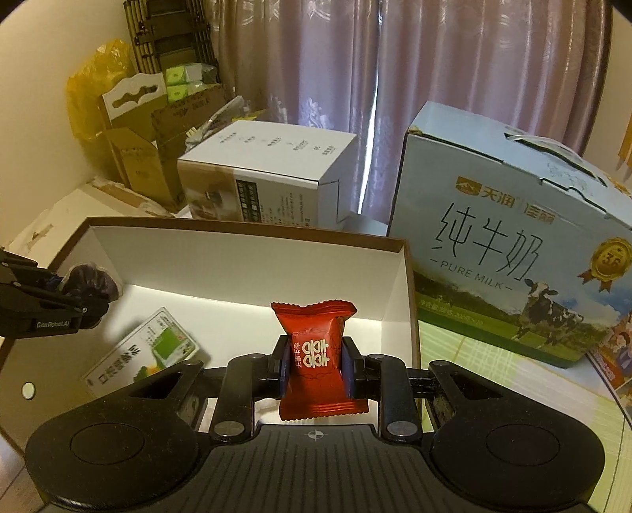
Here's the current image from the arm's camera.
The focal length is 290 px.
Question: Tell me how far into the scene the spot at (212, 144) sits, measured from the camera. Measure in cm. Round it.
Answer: Depth: 32 cm.

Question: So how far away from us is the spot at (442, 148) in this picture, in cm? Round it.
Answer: Estimated at 18 cm.

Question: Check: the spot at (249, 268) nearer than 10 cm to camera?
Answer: no

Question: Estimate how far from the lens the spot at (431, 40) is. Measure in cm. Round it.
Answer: Estimated at 75 cm.

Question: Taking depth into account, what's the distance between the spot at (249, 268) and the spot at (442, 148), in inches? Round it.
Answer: About 8 in apart.

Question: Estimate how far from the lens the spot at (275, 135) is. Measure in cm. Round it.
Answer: Its depth is about 33 cm.

